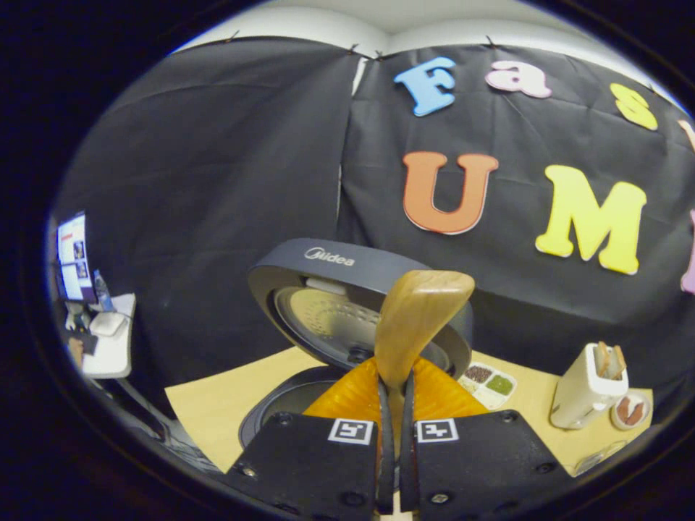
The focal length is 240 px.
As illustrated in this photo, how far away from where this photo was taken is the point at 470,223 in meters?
0.627

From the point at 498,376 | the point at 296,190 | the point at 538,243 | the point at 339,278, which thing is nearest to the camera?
the point at 339,278

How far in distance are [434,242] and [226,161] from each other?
0.969 metres

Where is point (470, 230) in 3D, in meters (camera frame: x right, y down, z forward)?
(0.368, -0.107, 0.632)

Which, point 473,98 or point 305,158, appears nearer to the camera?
point 473,98

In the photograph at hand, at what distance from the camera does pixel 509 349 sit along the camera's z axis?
55.9cm

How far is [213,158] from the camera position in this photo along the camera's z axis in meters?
0.837

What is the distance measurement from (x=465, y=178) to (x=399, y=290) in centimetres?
69.1

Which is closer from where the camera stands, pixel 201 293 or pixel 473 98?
pixel 473 98

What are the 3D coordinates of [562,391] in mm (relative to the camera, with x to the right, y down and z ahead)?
(490, 366, 280)

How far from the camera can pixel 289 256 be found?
0.521ft

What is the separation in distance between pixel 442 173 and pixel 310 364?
29.41 inches

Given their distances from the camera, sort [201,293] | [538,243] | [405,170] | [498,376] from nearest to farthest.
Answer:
1. [498,376]
2. [538,243]
3. [405,170]
4. [201,293]

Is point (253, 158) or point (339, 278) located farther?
point (253, 158)

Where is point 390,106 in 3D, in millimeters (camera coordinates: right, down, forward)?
(134, -701, 728)

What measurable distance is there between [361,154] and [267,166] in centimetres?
38.2

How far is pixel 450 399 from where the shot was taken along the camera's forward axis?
0.253ft

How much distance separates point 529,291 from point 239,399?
82.9 centimetres

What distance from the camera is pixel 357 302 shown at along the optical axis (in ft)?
0.456

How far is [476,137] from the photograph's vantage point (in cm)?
56.1

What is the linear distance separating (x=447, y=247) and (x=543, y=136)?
552mm

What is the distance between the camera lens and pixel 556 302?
461 mm

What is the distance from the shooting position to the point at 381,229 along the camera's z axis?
81.2 centimetres
